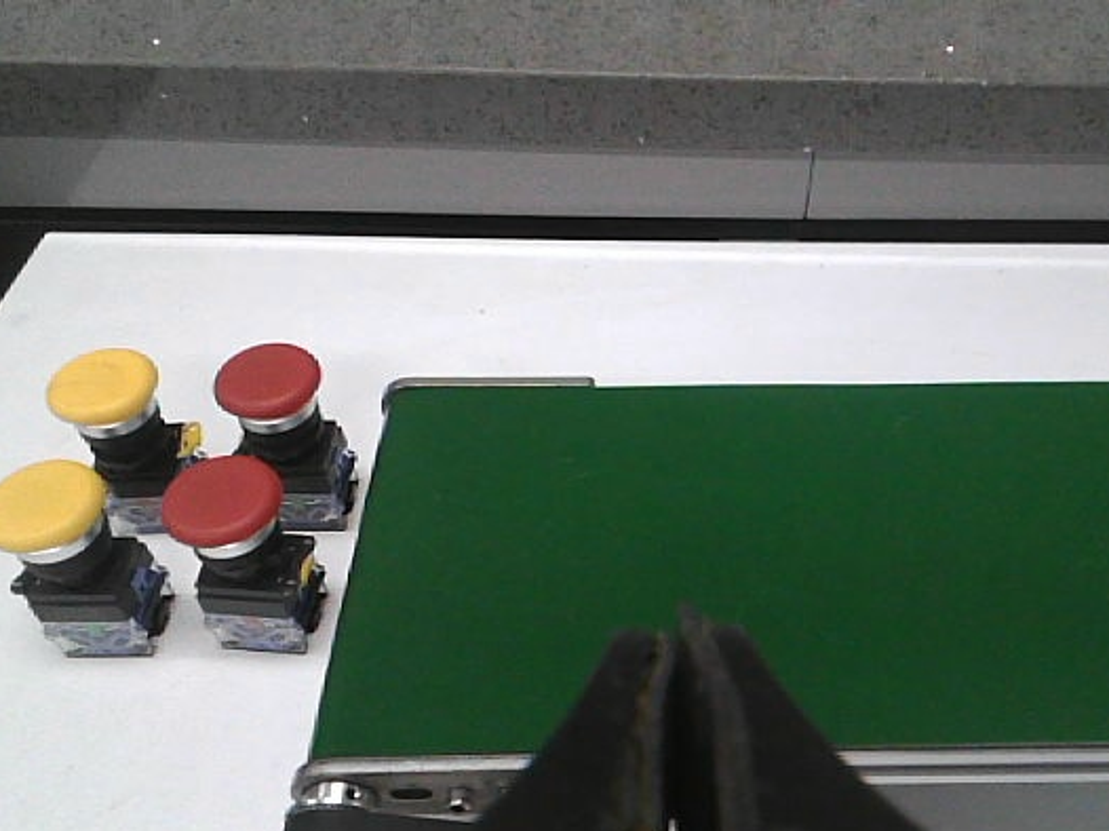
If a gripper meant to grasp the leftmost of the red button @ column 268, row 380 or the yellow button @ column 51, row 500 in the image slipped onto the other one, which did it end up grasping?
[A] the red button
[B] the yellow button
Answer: [A]
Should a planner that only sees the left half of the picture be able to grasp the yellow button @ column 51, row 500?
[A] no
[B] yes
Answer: [B]
